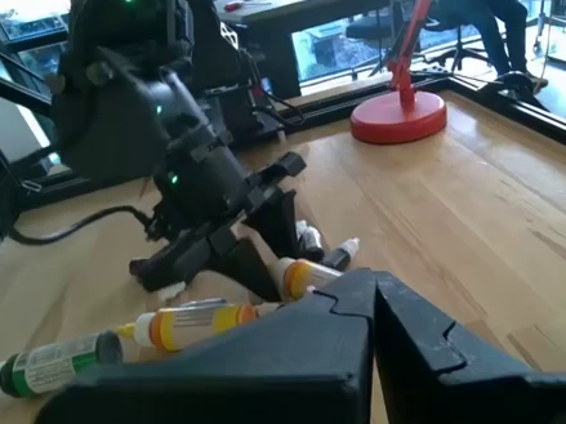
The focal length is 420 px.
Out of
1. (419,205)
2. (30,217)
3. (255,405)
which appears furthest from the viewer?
(30,217)

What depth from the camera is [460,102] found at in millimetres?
657

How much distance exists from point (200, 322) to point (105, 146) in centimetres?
14.9

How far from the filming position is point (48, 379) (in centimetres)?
34.4

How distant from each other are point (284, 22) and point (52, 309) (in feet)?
2.66

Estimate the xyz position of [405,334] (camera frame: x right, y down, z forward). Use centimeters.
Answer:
(2.1, 2.1, 6.9)

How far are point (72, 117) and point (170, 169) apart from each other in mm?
81

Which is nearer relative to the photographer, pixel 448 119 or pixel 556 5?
pixel 448 119

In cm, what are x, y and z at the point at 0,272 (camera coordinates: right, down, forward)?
(-33.9, 7.4, 55.0)

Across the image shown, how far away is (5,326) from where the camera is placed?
1.486 feet

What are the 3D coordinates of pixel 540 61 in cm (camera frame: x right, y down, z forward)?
(194.0, -114.1, 290.8)

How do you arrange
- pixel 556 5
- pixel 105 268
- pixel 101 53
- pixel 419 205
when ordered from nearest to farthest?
pixel 101 53 → pixel 419 205 → pixel 105 268 → pixel 556 5

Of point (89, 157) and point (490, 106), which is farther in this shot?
point (490, 106)

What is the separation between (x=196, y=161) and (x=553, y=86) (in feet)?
10.22

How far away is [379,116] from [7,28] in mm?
3569

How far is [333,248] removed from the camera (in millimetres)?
425

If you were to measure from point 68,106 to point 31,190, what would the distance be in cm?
48.6

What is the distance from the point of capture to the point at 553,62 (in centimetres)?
299.3

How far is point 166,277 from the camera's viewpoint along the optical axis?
0.30 metres

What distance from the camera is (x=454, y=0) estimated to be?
2.69 m

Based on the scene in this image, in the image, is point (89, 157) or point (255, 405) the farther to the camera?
point (89, 157)

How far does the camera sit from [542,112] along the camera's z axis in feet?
1.71

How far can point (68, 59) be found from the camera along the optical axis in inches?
10.48
